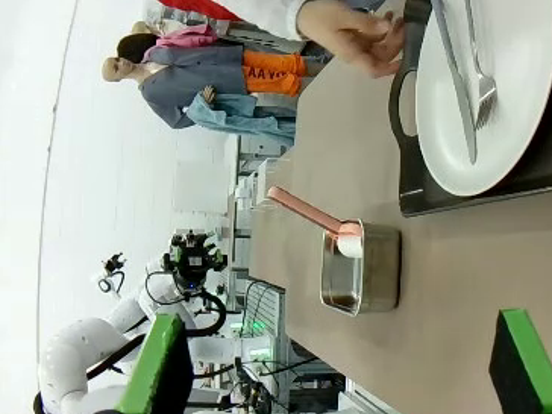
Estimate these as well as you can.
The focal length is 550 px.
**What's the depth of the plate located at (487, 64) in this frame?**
Roughly 48.9 centimetres

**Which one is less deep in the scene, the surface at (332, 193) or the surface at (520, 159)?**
The surface at (520, 159)

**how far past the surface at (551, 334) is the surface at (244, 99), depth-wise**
Roughly 331.0 centimetres

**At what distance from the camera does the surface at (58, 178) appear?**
Roughly 456.8 centimetres

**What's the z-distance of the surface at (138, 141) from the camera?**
Roughly 473.5 centimetres

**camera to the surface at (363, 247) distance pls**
Roughly 66.2 centimetres

